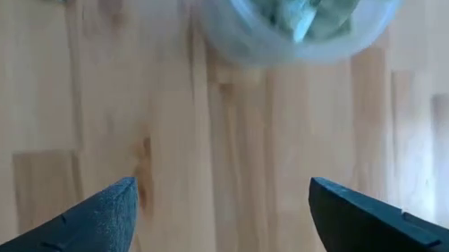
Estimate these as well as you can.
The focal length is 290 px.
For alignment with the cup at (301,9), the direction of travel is right.
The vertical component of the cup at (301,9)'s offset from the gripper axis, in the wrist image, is 7 centimeters up.
